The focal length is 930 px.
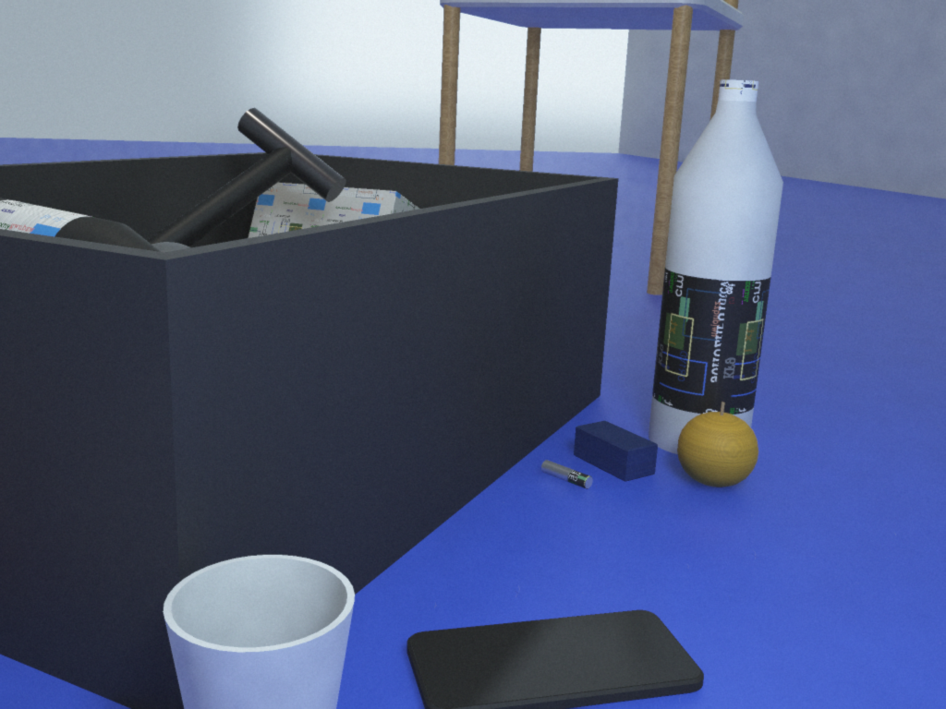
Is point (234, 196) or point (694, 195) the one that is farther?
point (234, 196)

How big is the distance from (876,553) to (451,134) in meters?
1.105

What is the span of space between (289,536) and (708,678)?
0.231 meters

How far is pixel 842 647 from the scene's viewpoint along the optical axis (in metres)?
0.522

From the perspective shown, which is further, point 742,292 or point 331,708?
point 742,292

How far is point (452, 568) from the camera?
0.590 m

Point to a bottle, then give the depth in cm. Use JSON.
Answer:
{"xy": [717, 270], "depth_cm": 75.2}

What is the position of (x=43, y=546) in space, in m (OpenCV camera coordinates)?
(-0.205, 0.092, 0.445)

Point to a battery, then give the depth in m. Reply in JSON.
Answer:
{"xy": [566, 474], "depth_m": 0.727}

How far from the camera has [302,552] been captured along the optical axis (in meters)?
0.495

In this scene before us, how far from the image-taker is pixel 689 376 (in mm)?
781

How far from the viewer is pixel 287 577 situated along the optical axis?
0.421 metres

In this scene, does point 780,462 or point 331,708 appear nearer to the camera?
point 331,708

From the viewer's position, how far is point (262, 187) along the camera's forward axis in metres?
0.830

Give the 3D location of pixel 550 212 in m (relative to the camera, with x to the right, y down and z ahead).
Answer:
(0.062, -0.113, 0.745)

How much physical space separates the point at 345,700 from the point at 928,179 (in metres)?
3.750

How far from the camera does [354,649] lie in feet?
1.637

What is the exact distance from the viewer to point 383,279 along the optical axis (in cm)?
52.7

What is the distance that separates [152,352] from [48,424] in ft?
0.260
